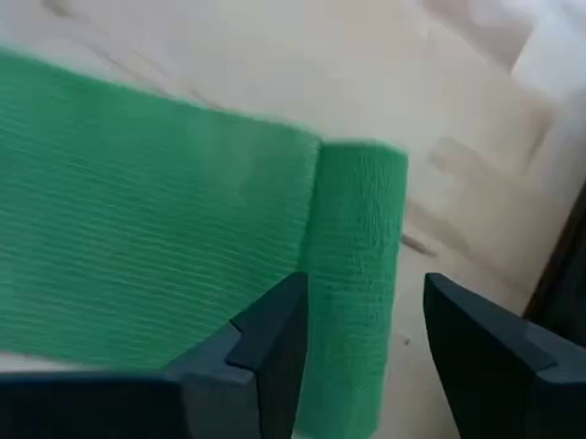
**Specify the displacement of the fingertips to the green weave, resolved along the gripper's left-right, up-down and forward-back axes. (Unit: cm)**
8.1 cm to the left, 1.2 cm up and 3.7 cm forward, gripper frame.

